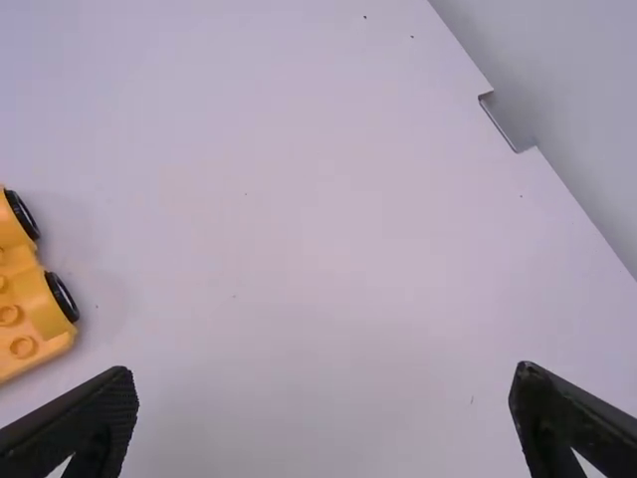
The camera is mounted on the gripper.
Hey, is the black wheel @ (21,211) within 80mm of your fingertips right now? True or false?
False
